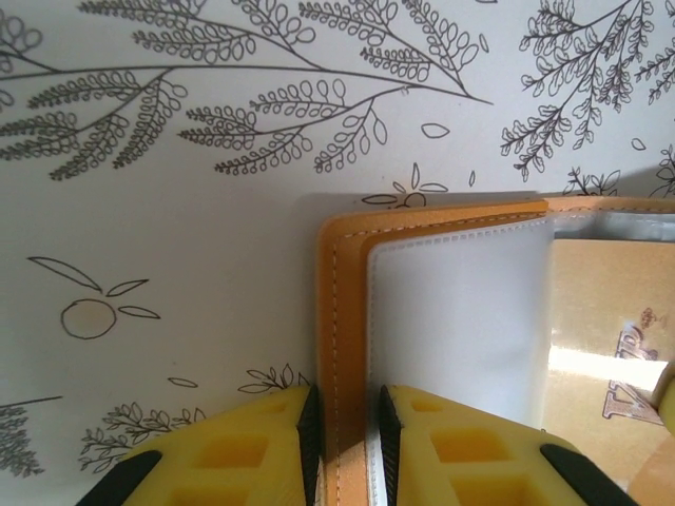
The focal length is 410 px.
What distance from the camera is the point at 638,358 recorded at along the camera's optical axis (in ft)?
0.354

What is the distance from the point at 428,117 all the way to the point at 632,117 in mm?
59

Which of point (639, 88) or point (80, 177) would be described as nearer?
point (80, 177)

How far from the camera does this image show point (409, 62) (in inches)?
3.16

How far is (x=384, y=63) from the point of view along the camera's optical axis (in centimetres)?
7.9

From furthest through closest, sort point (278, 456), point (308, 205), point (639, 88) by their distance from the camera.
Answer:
1. point (639, 88)
2. point (308, 205)
3. point (278, 456)

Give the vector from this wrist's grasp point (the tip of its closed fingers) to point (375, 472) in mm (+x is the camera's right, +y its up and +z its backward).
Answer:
(7, -18, -4)

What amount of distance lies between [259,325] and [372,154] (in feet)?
0.136

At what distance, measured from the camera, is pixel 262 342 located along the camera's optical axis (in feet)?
0.280

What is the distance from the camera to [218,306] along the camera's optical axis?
0.264 feet

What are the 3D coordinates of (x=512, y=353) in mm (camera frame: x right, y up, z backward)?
(43, -25, -104)

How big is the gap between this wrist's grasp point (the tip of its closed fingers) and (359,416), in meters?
0.004

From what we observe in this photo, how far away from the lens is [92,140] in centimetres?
6.6

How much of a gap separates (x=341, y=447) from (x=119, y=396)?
0.158ft

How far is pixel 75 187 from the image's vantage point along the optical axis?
0.220 ft

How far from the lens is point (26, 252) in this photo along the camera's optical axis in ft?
0.220

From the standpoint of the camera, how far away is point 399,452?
6.4 cm

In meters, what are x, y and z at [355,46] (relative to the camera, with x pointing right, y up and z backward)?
(0.003, 0.038, -0.076)

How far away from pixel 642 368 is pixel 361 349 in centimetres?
8.0

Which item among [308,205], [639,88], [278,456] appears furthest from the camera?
[639,88]

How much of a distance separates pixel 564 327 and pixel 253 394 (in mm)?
80

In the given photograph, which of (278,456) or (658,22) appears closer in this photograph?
(278,456)

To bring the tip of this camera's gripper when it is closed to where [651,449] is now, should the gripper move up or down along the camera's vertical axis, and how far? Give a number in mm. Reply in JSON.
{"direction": "down", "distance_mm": 20}

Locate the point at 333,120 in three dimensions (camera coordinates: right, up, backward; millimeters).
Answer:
(-1, 25, -78)

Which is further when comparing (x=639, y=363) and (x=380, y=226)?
(x=639, y=363)

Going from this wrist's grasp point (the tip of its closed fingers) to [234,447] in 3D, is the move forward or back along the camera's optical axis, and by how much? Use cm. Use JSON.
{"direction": "back", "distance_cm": 2.4}

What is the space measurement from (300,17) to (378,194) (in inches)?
1.40
